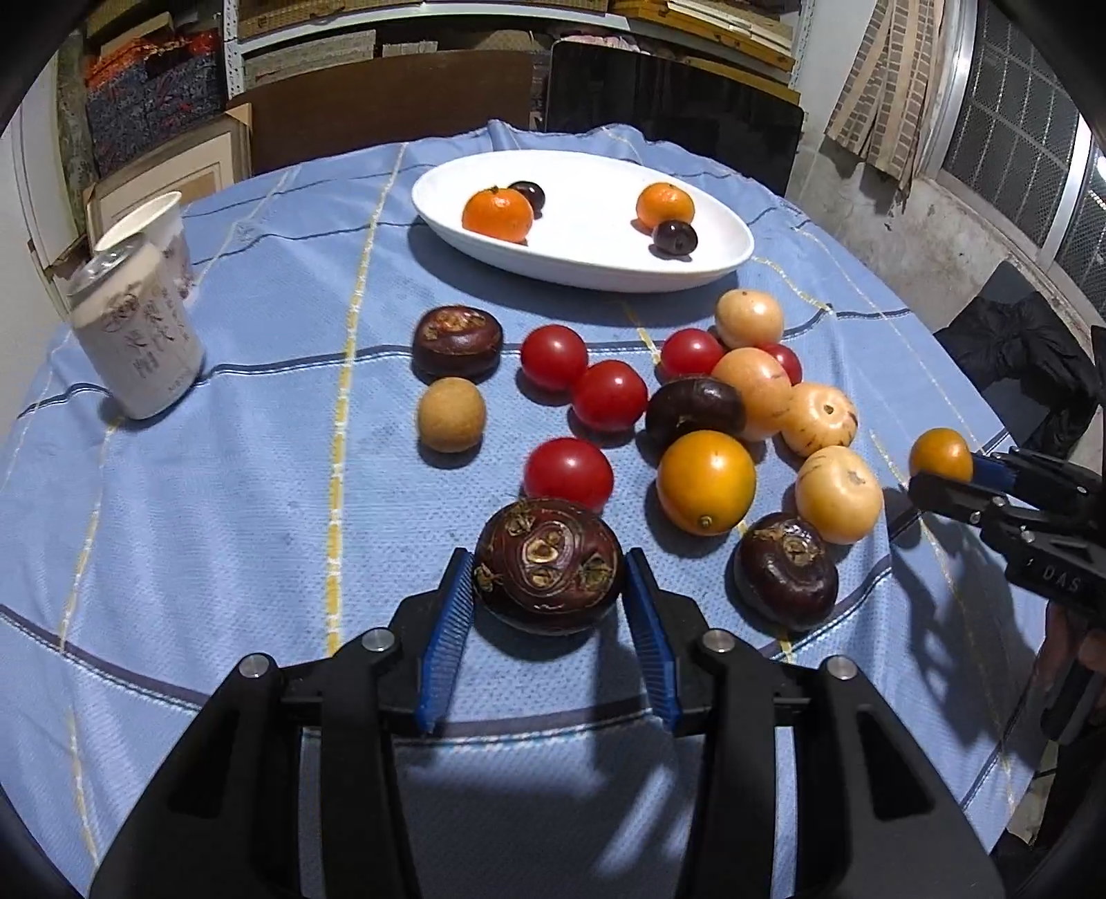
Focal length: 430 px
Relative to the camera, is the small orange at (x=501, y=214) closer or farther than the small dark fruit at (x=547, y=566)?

farther

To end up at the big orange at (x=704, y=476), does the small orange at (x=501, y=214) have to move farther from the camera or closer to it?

closer

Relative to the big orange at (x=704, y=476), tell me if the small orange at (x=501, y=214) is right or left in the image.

left

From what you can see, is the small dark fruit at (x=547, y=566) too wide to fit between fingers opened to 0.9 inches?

yes

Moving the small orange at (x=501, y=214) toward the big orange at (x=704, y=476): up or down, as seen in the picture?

down

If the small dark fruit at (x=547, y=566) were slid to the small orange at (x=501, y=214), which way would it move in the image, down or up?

up

